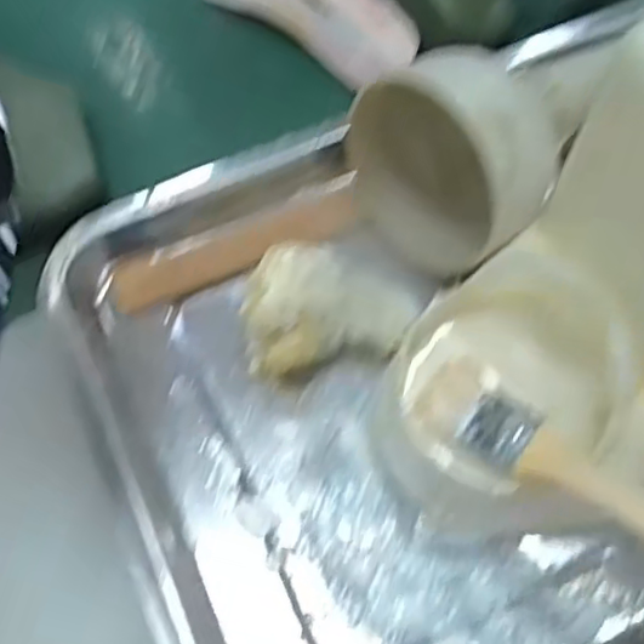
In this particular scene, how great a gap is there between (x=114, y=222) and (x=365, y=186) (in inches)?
4.81

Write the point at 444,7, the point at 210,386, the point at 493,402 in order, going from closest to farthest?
the point at 493,402 < the point at 210,386 < the point at 444,7

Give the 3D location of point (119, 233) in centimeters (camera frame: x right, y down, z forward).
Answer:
(-9.8, -4.3, 38.5)

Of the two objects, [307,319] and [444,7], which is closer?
[307,319]

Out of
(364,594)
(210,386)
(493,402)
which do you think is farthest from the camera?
(210,386)

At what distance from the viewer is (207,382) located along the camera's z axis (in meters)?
0.371

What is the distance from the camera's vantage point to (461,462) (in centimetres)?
28.9

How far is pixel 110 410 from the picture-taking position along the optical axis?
349 mm

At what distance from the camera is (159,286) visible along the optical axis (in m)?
0.388

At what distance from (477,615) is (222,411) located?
0.139 metres

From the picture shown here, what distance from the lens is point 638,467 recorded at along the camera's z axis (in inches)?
11.78

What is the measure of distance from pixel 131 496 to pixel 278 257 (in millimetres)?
119

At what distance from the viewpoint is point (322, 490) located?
0.343m

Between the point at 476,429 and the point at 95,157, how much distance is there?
288 millimetres

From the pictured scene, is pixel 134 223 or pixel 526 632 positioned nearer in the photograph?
pixel 526 632

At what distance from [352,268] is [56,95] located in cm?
22.5

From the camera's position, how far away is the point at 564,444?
303 mm

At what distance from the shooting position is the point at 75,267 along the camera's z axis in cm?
37.6

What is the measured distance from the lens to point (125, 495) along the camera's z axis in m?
0.330

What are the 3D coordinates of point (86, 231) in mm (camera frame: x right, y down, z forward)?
(-112, -43, 380)

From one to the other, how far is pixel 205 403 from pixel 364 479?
0.081m

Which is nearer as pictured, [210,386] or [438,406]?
[438,406]

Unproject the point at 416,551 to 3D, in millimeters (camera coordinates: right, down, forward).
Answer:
(40, 96, 333)
